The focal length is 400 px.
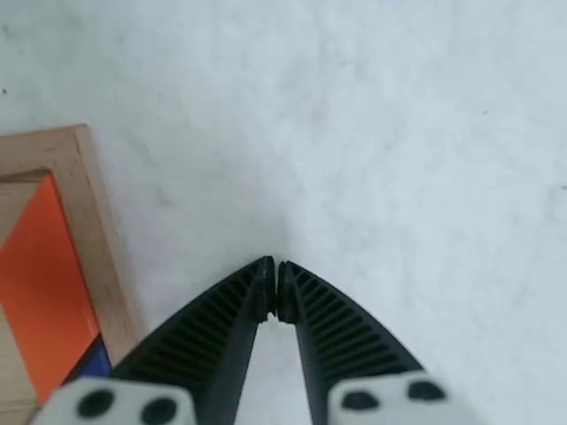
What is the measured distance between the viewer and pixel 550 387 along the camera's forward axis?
5.52 inches

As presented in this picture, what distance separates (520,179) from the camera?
0.117 metres

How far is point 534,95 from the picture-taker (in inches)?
4.33

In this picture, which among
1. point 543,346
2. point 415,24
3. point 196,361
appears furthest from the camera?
point 543,346

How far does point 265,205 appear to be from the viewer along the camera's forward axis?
0.381ft

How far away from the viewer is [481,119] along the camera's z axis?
0.111 m

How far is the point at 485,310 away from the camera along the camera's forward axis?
0.130 meters

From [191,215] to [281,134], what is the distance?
0.035m

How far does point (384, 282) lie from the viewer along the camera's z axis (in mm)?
125

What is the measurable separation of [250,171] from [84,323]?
6.4 cm

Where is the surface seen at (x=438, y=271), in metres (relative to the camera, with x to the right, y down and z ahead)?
(0.045, 0.018, 0.125)

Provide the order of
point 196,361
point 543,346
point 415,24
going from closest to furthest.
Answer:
point 196,361 < point 415,24 < point 543,346

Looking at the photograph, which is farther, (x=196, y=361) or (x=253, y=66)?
(x=253, y=66)

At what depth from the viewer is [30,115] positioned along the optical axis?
0.347 ft

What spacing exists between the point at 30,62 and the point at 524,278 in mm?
154

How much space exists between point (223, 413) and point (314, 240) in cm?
5.3

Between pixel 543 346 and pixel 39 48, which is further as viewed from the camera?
pixel 543 346

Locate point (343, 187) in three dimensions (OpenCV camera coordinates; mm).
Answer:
(14, -7, 116)

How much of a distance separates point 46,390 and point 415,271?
0.117 metres

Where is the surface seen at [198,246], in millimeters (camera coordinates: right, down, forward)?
(-29, 10, 119)

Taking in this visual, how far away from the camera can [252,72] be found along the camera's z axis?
0.105 m

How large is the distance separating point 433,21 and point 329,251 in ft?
0.224

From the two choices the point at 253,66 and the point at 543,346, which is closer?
the point at 253,66
